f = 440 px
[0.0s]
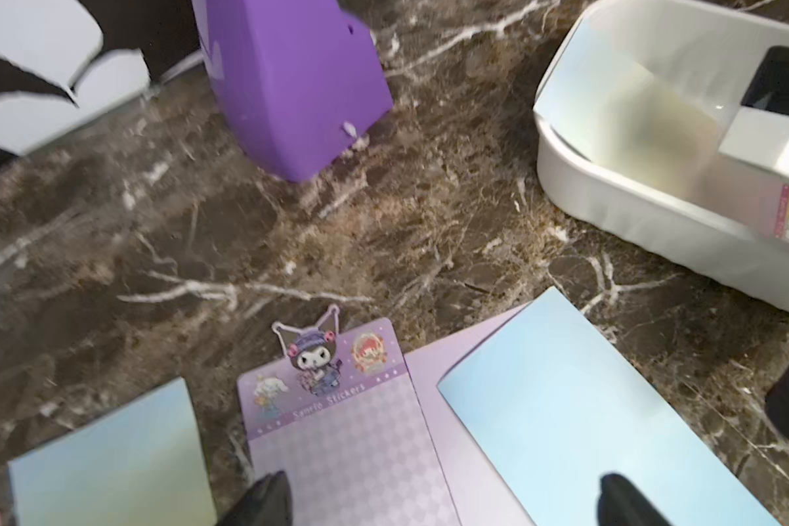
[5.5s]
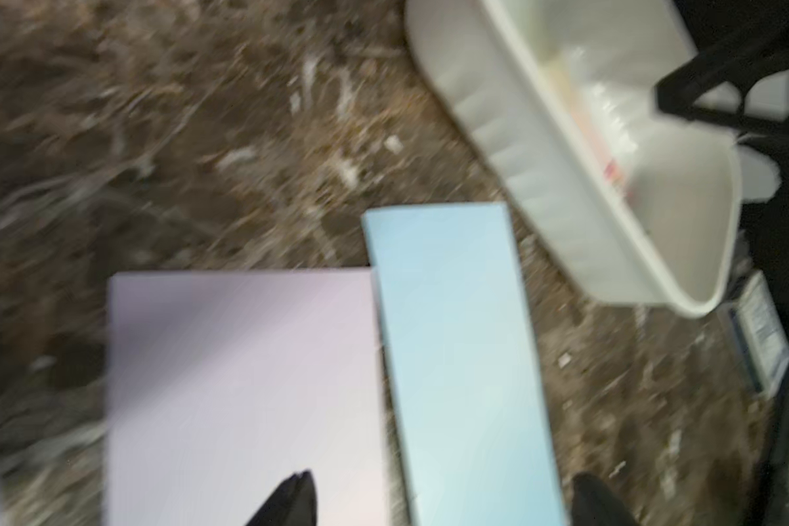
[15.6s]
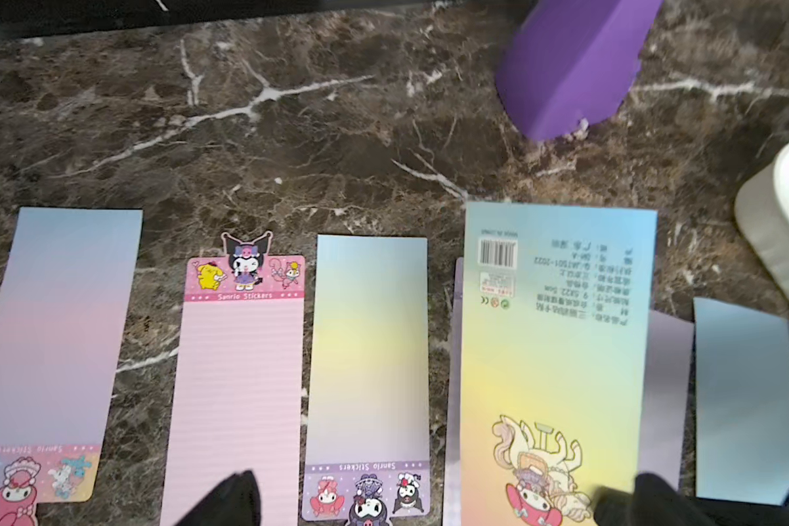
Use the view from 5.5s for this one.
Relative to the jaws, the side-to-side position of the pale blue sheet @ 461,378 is 0.014 meters right.
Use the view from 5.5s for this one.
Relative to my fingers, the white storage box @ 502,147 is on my right.
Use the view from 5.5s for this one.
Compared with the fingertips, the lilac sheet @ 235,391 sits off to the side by 0.070 meters left.
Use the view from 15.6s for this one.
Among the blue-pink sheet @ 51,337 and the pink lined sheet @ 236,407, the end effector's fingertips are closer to the pink lined sheet.
